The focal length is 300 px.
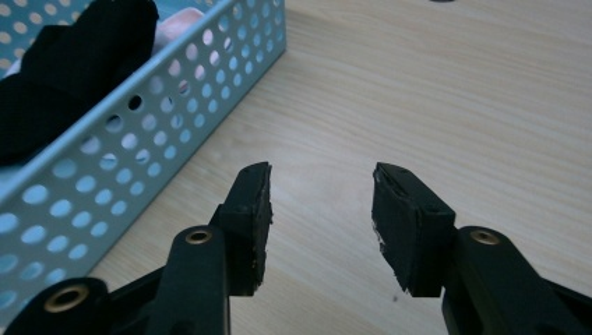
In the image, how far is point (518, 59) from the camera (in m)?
0.253

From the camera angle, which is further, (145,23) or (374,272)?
(145,23)

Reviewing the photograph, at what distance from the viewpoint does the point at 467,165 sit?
204mm

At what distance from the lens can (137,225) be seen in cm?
19.6

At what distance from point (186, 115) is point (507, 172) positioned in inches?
8.41

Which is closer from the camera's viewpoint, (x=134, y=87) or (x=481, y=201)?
(x=134, y=87)

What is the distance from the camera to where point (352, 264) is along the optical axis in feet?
0.574

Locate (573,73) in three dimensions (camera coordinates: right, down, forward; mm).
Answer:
(222, -75, 241)

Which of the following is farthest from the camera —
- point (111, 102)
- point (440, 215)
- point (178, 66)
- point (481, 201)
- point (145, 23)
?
point (145, 23)

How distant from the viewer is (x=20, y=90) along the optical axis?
23.3 centimetres

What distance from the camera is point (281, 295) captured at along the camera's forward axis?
16.9 cm

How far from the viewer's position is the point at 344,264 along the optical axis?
0.175 meters

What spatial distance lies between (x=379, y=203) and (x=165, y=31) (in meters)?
0.272

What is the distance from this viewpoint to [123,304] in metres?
0.061

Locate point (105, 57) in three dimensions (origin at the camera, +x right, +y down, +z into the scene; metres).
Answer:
(-0.132, -0.076, 0.210)

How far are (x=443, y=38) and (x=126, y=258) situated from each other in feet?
1.008

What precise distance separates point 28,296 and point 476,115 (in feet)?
0.978
